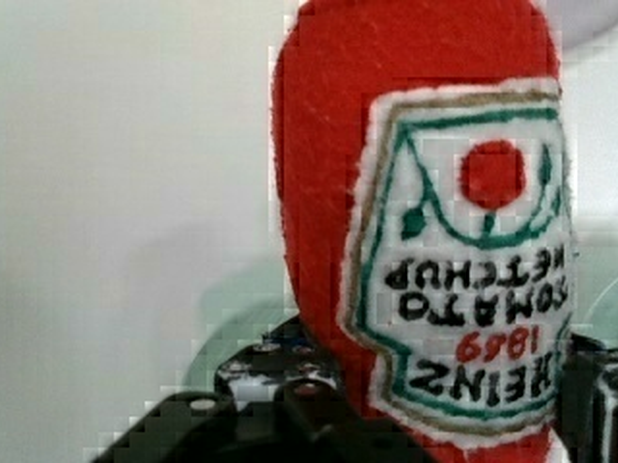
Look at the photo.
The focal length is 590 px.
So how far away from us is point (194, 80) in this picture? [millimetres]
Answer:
439 mm
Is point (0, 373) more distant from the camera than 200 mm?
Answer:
yes
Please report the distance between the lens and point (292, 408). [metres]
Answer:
0.104 m
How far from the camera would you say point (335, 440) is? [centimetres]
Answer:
8.5 cm
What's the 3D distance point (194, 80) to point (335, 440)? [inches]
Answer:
15.4 in
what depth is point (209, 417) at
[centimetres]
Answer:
9.9 cm
